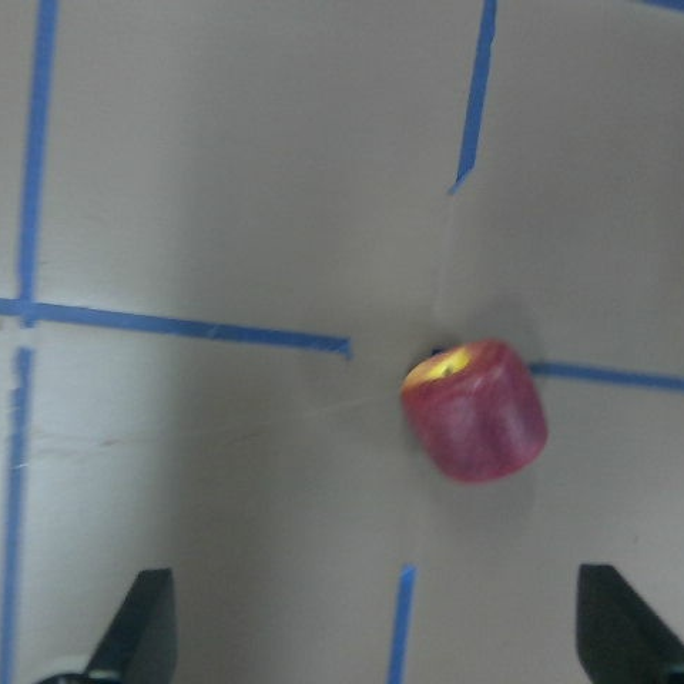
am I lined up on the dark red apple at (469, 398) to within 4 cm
Nope
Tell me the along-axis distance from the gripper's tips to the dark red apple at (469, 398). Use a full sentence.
Ignoring sideways offset, the dark red apple at (469, 398) is ahead of the fingertips along the gripper's axis by 18.5 cm.
